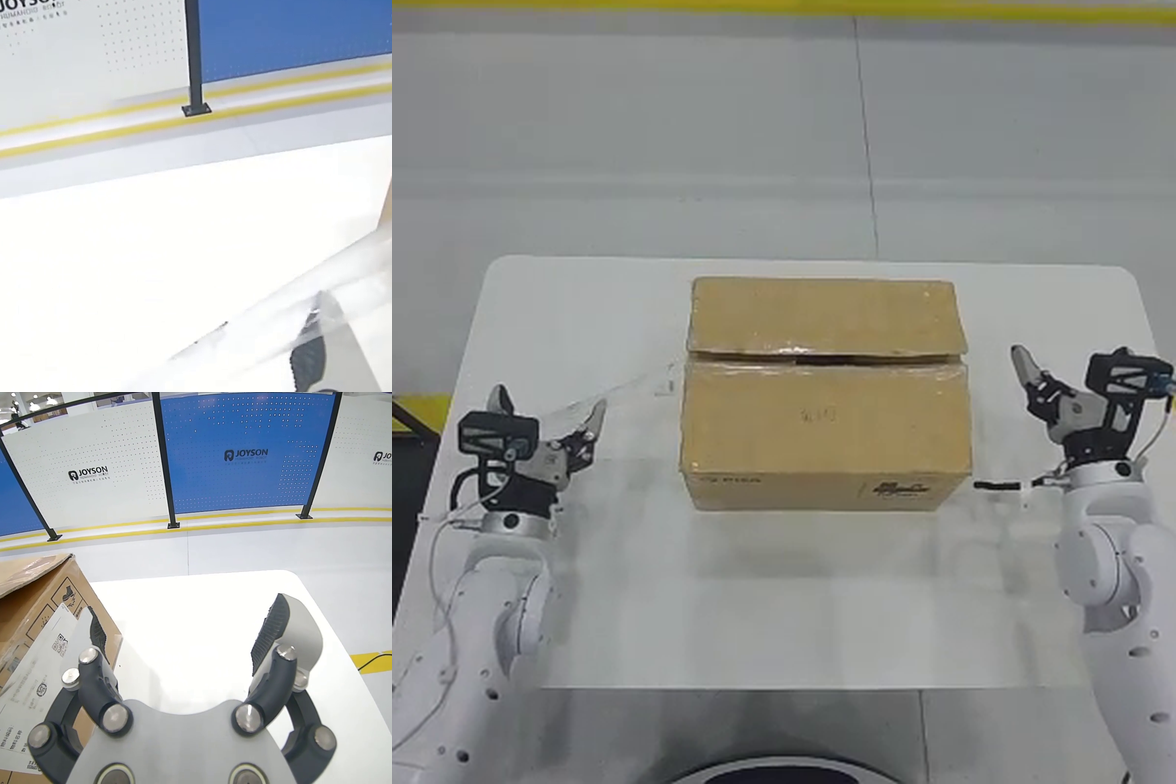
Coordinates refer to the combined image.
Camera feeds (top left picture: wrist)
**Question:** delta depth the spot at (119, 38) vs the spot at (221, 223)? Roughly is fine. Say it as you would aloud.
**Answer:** One hundred fifty-eight centimetres.

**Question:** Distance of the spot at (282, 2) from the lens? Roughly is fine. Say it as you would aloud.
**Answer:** Two hundred three centimetres.

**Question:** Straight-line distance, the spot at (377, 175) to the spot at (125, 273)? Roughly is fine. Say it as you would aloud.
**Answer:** Twenty-four centimetres.

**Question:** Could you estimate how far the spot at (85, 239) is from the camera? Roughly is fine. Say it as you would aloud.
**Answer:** Thirty-three centimetres.

